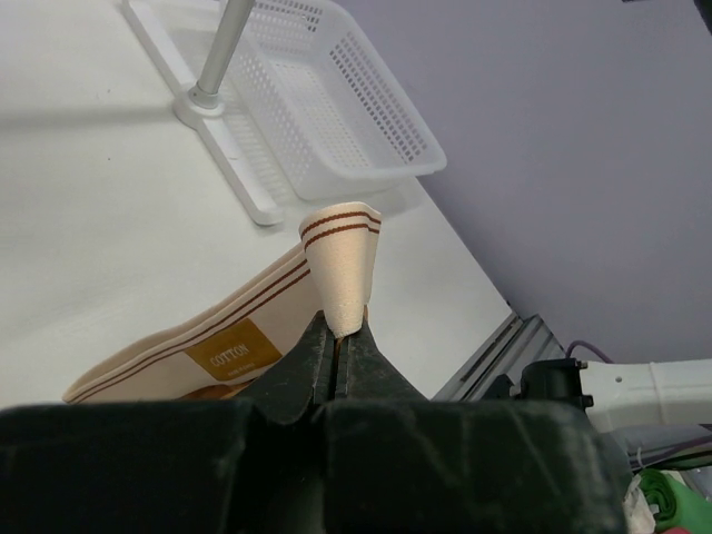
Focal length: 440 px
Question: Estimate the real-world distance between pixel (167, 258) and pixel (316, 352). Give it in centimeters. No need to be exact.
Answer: From pixel (167, 258) to pixel (316, 352) it is 37 cm.

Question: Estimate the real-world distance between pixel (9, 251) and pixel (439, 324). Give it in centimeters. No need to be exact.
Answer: From pixel (9, 251) to pixel (439, 324) it is 50 cm.

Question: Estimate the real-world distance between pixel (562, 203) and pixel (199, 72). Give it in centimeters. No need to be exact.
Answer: From pixel (562, 203) to pixel (199, 72) it is 59 cm.

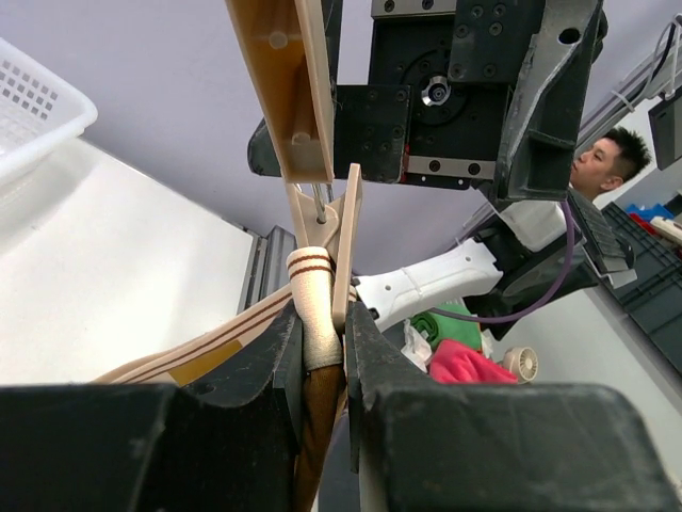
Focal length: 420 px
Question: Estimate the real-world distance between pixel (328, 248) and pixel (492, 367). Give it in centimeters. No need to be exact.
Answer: From pixel (328, 248) to pixel (492, 367) it is 64 cm.

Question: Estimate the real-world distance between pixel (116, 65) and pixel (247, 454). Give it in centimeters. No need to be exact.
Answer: From pixel (116, 65) to pixel (247, 454) it is 68 cm.

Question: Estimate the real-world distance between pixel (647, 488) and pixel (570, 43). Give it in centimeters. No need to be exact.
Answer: From pixel (647, 488) to pixel (570, 43) it is 19 cm.

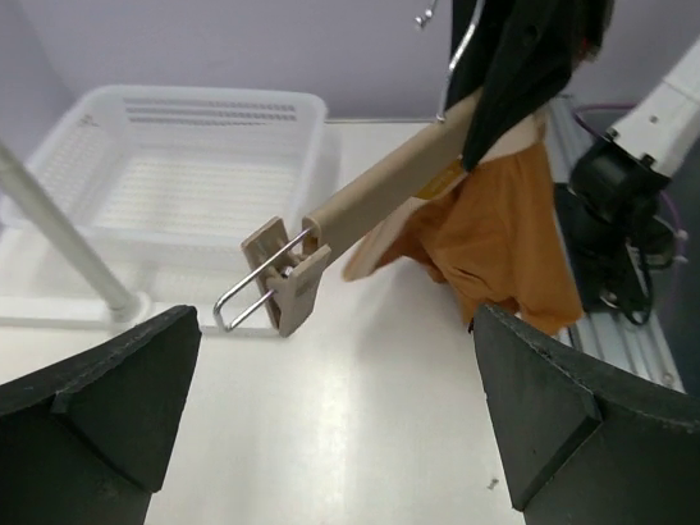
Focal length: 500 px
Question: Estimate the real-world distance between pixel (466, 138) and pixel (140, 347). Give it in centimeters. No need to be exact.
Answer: From pixel (466, 138) to pixel (140, 347) it is 21 cm.

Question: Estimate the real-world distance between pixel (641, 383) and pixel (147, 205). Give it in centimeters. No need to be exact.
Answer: From pixel (641, 383) to pixel (147, 205) it is 70 cm.

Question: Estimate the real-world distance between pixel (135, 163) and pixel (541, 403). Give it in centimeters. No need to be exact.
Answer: From pixel (135, 163) to pixel (541, 403) it is 76 cm.

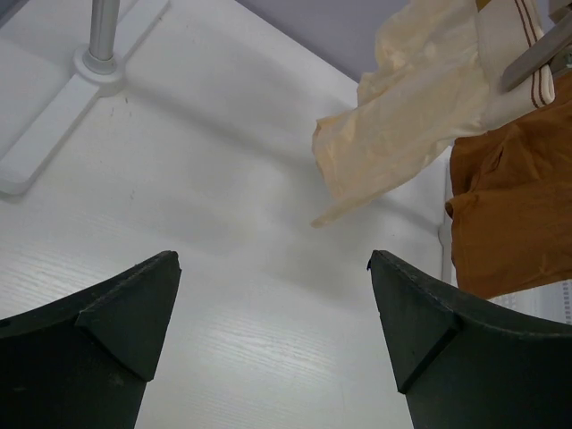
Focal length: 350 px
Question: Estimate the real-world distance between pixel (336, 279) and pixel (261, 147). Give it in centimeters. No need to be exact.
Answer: From pixel (336, 279) to pixel (261, 147) it is 22 cm.

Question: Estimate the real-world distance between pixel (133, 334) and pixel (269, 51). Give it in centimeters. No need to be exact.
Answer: From pixel (133, 334) to pixel (269, 51) it is 59 cm.

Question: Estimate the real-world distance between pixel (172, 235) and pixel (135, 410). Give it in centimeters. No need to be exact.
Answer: From pixel (172, 235) to pixel (135, 410) it is 32 cm.

